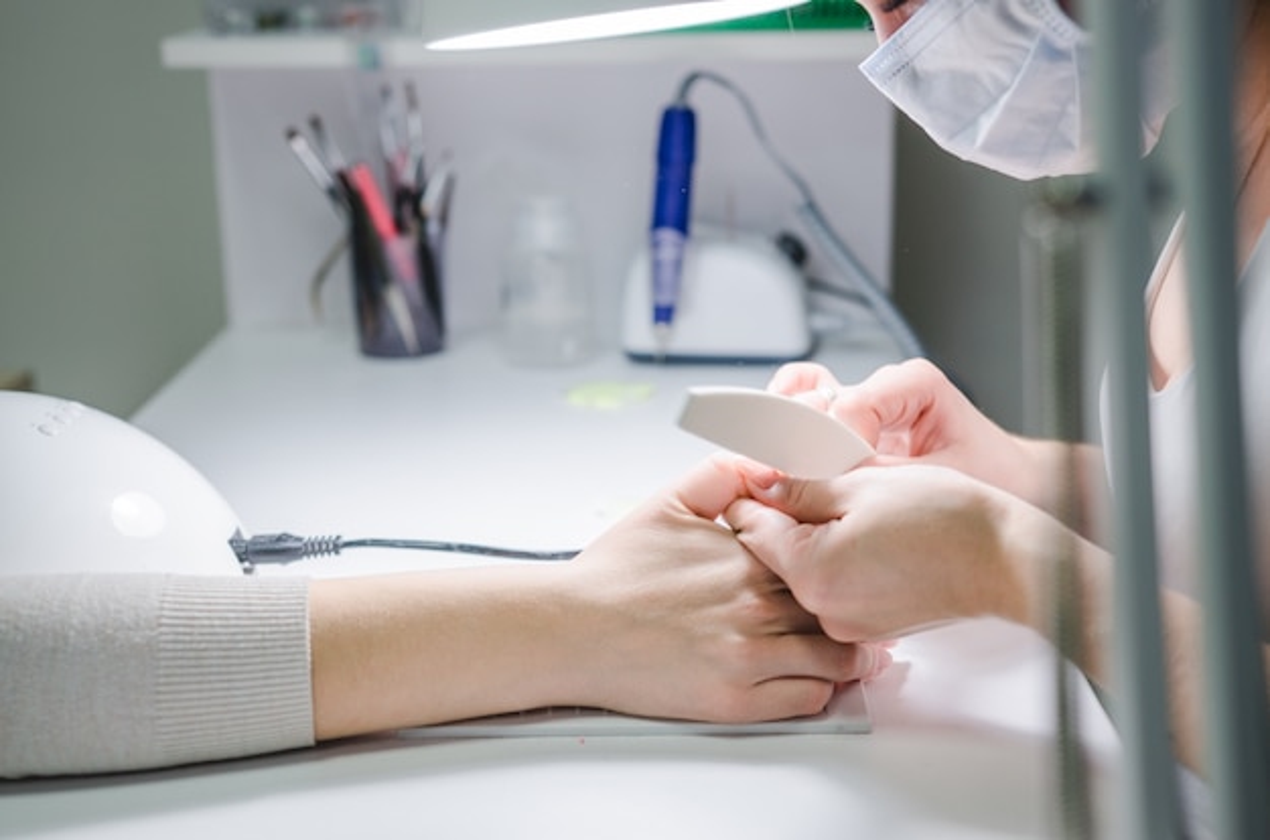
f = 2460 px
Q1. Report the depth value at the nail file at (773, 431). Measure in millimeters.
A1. 1129 millimeters.

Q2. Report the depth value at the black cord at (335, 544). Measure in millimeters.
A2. 1270 millimeters.

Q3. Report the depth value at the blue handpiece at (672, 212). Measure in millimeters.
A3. 1661 millimeters.

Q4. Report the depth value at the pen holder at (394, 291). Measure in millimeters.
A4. 1671 millimeters.

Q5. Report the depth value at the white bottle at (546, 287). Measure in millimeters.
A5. 1678 millimeters.

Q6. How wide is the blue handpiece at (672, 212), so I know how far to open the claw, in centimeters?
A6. 2.4 centimeters.

